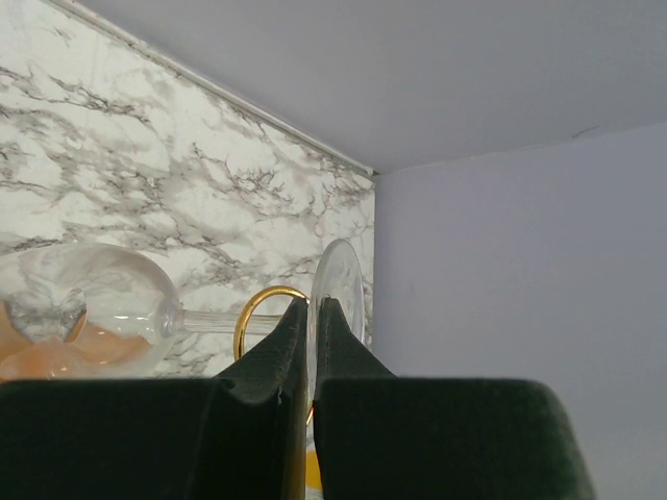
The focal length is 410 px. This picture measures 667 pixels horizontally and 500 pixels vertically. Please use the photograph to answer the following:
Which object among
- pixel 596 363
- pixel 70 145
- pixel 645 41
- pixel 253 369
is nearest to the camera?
pixel 253 369

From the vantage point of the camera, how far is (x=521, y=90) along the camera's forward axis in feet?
1.854

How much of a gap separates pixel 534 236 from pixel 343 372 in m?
0.740

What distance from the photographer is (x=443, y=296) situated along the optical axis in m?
0.817

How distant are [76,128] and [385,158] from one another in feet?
1.901

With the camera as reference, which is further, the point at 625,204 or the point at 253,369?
the point at 625,204

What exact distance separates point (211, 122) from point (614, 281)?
0.660 meters

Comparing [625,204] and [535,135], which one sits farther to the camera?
[535,135]

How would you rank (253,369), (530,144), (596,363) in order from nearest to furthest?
(253,369), (596,363), (530,144)

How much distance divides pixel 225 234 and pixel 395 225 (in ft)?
1.470

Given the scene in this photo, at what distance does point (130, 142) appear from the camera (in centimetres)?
45.7

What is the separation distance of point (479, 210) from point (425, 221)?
0.115 metres

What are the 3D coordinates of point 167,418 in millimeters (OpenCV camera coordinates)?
(-13, 13, 32)

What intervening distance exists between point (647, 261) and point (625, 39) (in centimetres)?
34.3

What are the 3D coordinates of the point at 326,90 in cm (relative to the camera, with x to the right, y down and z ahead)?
(-1.5, -23.7, 58.5)

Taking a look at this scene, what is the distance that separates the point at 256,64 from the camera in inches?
20.69

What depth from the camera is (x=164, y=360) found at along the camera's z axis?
0.476 meters

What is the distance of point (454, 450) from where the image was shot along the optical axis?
30 millimetres

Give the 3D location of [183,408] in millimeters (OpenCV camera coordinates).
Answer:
(-12, 12, 33)

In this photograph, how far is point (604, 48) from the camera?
0.470m

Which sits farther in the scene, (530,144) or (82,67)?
(530,144)

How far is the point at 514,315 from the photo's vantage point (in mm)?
732

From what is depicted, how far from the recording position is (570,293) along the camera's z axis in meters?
0.682
